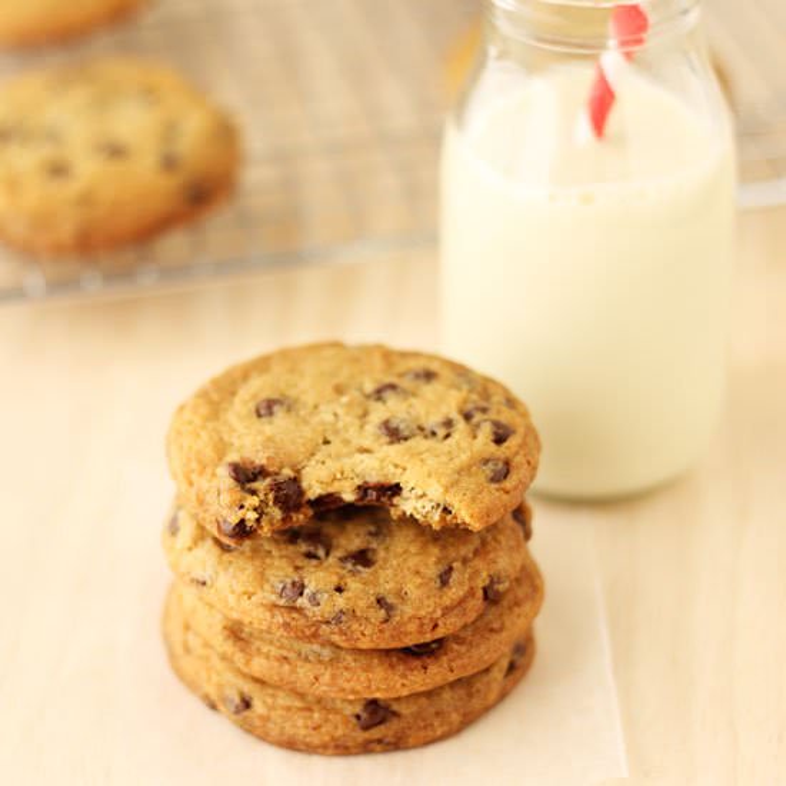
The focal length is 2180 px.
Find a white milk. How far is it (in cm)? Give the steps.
Position in the image: (593, 276)
Edges: (556, 73), (630, 490)
Span in pixels = sqrt((630 - 556)^2 + (490 - 73)^2) = 424 px
True span: about 10.0 cm
Depth = focal length * true span / span in pixels = 2180 * 10.0 / 424 = 51.4 cm
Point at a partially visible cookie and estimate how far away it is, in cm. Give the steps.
Position in the image: (336, 713)
Edges: (179, 676), (493, 705)
Span in pixels = sqrt((493 - 179)^2 + (705 - 676)^2) = 315 px
True span: about 6.7 cm
Depth = focal length * true span / span in pixels = 2180 * 6.7 / 315 = 46.4 cm
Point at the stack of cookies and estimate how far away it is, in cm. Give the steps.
Position in the image: (350, 548)
Edges: (347, 750), (353, 347)
Span in pixels = sqrt((353 - 347)^2 + (750 - 347)^2) = 403 px
True span: about 8.5 cm
Depth = focal length * true span / span in pixels = 2180 * 8.5 / 403 = 46.0 cm
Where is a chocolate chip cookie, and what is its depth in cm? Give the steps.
Position in the image: (349, 440)
Edges: (169, 443), (538, 440)
Span in pixels = sqrt((538 - 169)^2 + (443 - 440)^2) = 369 px
True span: about 7.9 cm
Depth = focal length * true span / span in pixels = 2180 * 7.9 / 369 = 46.7 cm
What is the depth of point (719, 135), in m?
0.512
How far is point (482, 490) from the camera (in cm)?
45.3
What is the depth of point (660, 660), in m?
0.491
